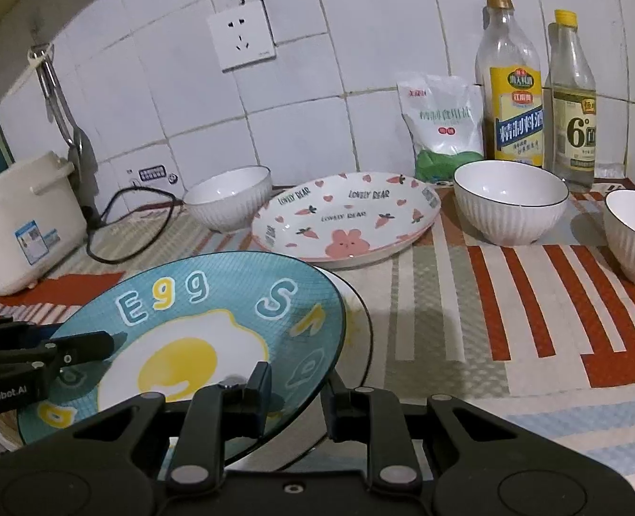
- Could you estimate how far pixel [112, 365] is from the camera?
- Its depth is about 18.5cm.
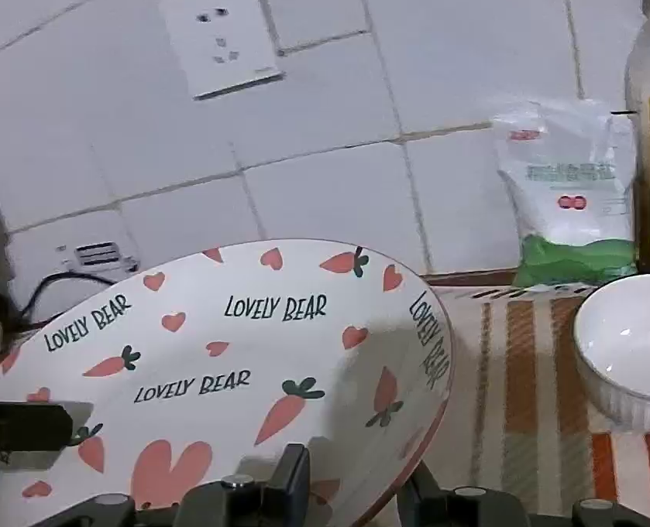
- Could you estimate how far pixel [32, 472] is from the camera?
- Its depth is about 18.5cm.
